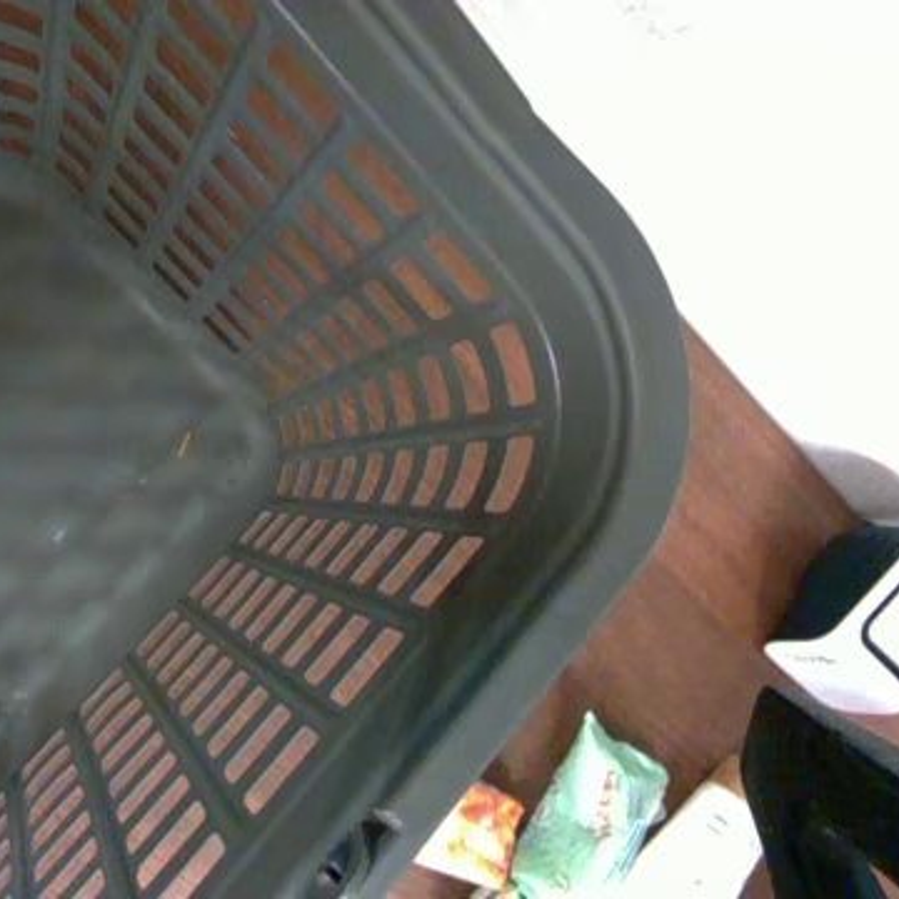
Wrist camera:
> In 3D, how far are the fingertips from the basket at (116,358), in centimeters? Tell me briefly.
About 35.4 centimetres from the basket.
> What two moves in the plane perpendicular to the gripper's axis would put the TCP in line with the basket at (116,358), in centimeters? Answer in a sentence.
Go 12.1 centimetres to the left and 6.8 centimetres down.
